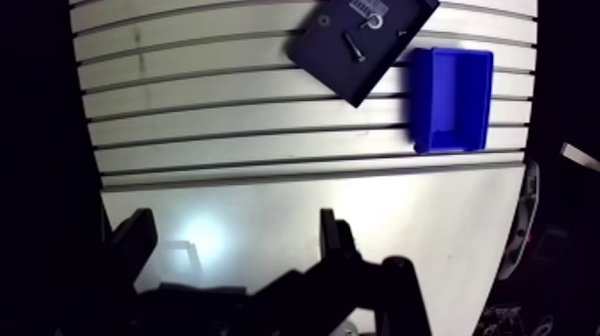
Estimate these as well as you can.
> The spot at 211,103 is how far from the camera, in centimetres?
50.6 centimetres
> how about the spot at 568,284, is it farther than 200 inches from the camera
nope
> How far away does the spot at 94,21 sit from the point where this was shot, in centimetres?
43.2 centimetres
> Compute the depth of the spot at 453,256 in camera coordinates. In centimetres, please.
63.1 centimetres
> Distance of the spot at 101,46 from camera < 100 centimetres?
yep
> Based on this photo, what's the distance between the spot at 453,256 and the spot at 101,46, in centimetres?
75.1 centimetres
